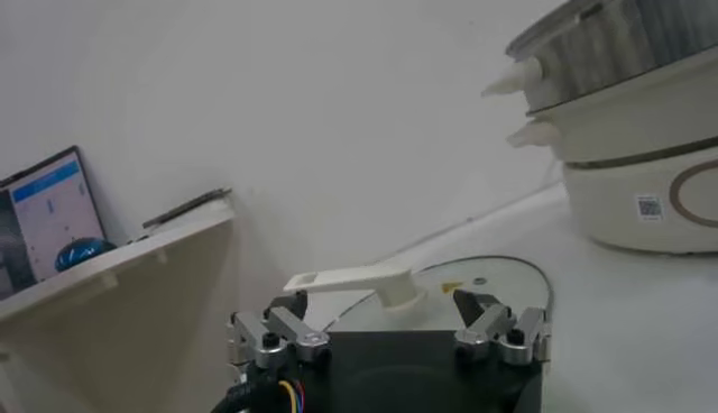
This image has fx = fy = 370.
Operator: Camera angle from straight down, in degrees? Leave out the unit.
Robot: 84
